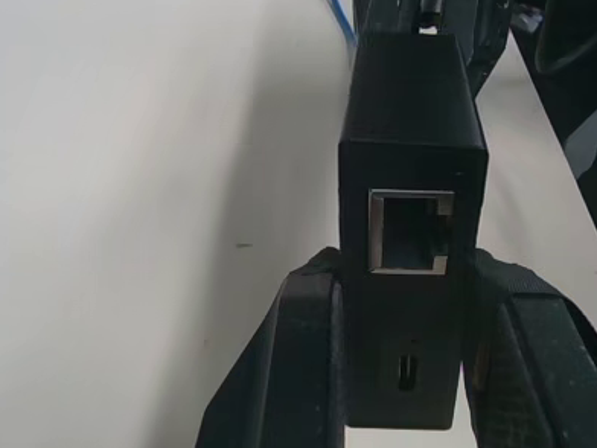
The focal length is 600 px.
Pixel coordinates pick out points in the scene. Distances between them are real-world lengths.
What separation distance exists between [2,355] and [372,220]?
12.8 centimetres

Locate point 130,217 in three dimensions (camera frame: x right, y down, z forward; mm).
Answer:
(-59, -2, 216)

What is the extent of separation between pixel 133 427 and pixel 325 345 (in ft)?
0.354

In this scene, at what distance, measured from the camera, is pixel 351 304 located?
0.294ft

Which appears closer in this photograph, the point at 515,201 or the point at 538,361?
the point at 538,361

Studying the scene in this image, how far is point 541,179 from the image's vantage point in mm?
306

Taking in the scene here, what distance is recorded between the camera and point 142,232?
21.2 centimetres

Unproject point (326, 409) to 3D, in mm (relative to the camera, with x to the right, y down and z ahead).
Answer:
(3, 19, 63)

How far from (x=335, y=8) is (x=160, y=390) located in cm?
29.9

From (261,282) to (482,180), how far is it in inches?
5.30

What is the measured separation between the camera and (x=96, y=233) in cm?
20.7

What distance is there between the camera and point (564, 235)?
0.907 ft

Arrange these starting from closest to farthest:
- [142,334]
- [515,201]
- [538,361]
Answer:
[538,361] < [142,334] < [515,201]

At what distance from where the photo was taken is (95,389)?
166 mm

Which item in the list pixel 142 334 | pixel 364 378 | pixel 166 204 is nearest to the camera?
pixel 364 378

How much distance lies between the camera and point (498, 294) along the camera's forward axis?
7.6 centimetres

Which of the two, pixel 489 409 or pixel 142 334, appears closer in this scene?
pixel 489 409

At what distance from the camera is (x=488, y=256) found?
9.0 centimetres

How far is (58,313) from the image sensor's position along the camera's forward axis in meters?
0.181

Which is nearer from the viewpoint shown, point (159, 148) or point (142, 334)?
point (142, 334)

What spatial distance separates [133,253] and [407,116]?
14.0 centimetres

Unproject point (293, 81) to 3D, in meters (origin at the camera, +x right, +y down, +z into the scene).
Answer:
(-0.002, -0.074, 0.313)

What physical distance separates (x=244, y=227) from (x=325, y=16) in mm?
213
